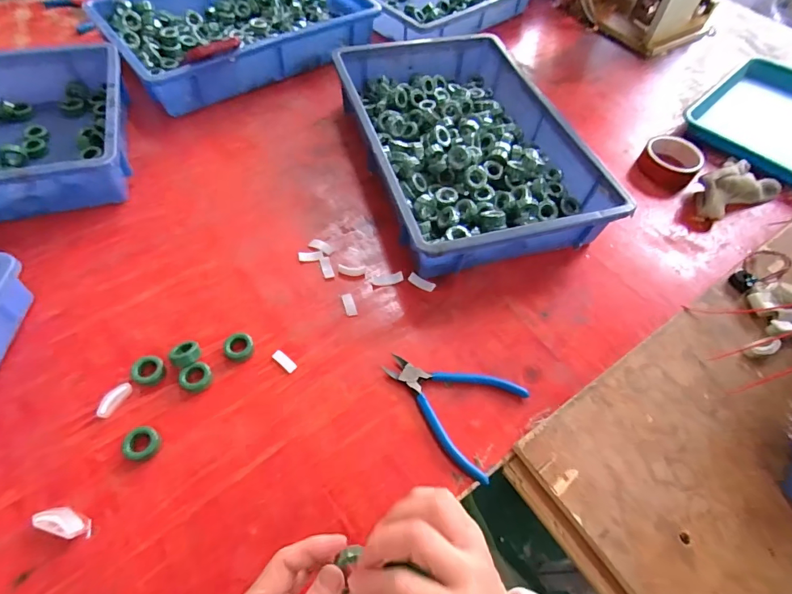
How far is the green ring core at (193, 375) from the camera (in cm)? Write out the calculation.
Opposite edges: (177, 377), (212, 377)
Real size ~ 3.6 cm
Apparent size = 212 - 177 = 35 px
Focal length ~ 430 px
Distance = focal length * real size / apparent size = 430 * 3.6 / 35 = 44.2 cm
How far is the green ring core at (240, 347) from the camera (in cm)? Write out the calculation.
Opposite edges: (223, 347), (254, 347)
Real size ~ 3.4 cm
Apparent size = 254 - 223 = 31 px
Distance = focal length * real size / apparent size = 430 * 3.4 / 31 = 47.2 cm
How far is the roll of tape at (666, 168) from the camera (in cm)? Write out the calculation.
Opposite edges: (644, 145), (695, 177)
Real size ~ 9.4 cm
Apparent size = sqrt((695 - 644)**2 + (177 - 145)**2) = 60 px
Distance = focal length * real size / apparent size = 430 * 9.4 / 60 = 67.4 cm
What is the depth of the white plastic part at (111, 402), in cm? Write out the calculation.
Opposite edges: (129, 382), (96, 417)
Real size ~ 4.7 cm
Apparent size = sqrt((129 - 96)**2 + (417 - 382)**2) = 48 px
Distance = focal length * real size / apparent size = 430 * 4.7 / 48 = 42.1 cm
